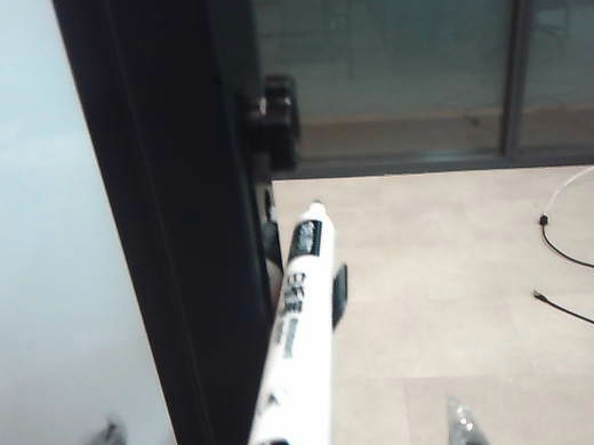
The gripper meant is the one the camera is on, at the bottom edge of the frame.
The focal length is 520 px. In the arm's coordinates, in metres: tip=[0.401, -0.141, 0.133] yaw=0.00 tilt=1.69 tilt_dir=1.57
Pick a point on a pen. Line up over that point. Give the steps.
Pen: at (303, 346)
Going straight down, the gripper lands at: (287, 430)
Offset right in the picture ≈ 0.001 m
Offset up in the picture ≈ 0.023 m
Picture right, in the arm's axes = (cos(yaw), sin(yaw)) = (cos(0.00), sin(0.00)) = (1.000, 0.000)
Picture up, in the arm's axes = (-sin(yaw), cos(yaw)) = (0.000, 1.000)
Move = offset right × picture right + offset up × picture up = 0.001 × (1.000, 0.000) + 0.023 × (0.000, 1.000) = (0.001, 0.023) m
New position = tip + move = (0.401, -0.141) + (0.001, 0.023) = (0.402, -0.118) m
Distance to move = √(0.001² + 0.023²) = 0.023 m
Lined up to begin with (within 0.02 m)? 0.023 ≥ 0.02, so no
